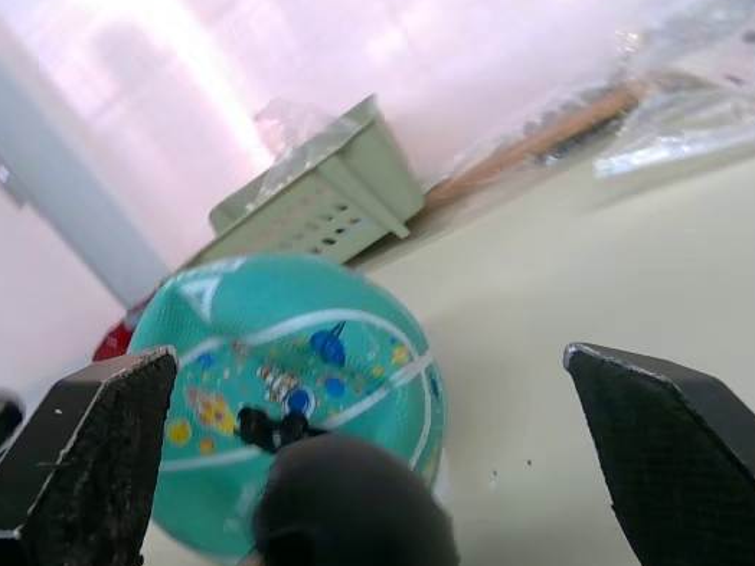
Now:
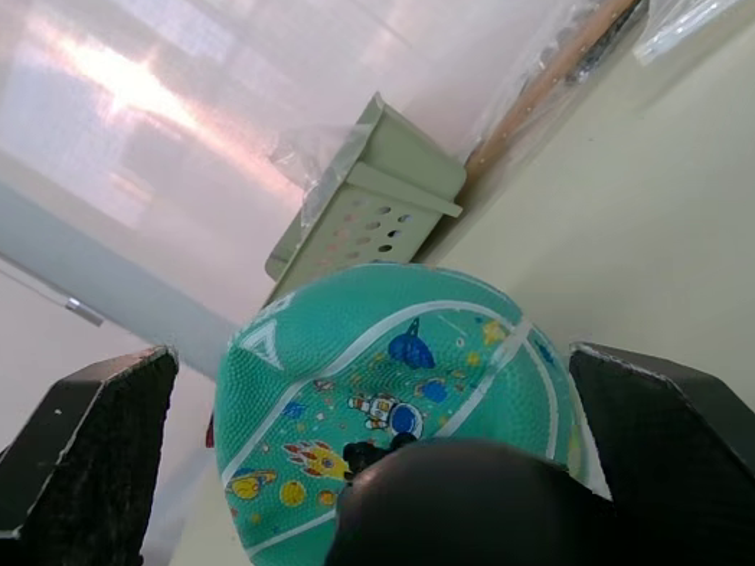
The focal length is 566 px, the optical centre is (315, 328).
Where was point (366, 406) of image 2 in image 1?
[270, 379]
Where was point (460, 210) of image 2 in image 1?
[406, 233]
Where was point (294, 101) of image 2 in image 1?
[294, 68]
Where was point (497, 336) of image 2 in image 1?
[403, 360]
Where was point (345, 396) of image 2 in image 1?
[255, 364]
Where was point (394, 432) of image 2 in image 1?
[287, 410]
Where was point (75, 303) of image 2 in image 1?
[5, 173]
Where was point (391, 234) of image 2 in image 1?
[338, 231]
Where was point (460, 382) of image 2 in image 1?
[359, 386]
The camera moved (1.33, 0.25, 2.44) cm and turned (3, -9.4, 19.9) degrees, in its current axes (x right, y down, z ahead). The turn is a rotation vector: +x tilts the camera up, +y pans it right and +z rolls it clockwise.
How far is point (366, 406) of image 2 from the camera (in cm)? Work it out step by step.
In image 1: (270, 379)
Lens distortion: small
Without the rotation = (270, 379) rotated by (-3, 9.4, -19.9) degrees = (387, 405)
Parallax in x = 387 - 366 = 21 px
Pixels from centre = 387 - 315 = 72 px
Depth = (focal length * move right - pixels from centre * move ahead) / parallax = (566 * 1.33 - 72 * 2.44) / 21 = (752.78 - 175.68) / 21 = 577.1 / 21 = 27.5 cm
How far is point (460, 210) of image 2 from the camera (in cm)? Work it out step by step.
In image 1: (406, 233)
Lens distortion: small
Without the rotation = (406, 233) rotated by (-3, 9.4, -19.9) degrees = (467, 218)
Parallax in y = 218 - 210 = 8 px, too small to triangulate
Depth ≈ 53.9 cm
